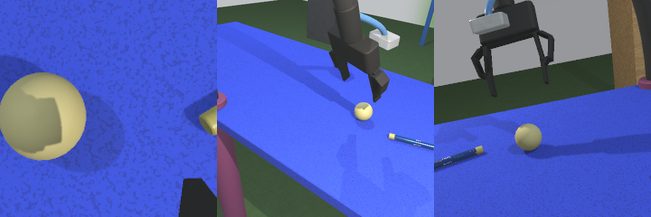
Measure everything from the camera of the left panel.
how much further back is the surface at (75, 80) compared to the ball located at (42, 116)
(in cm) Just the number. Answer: 5.7
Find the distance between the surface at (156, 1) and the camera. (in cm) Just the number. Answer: 24.9
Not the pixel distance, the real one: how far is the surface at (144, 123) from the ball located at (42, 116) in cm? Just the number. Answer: 8.3
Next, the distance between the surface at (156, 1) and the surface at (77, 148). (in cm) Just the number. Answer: 11.9
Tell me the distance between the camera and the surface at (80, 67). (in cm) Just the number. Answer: 24.2
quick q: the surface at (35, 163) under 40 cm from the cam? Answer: yes
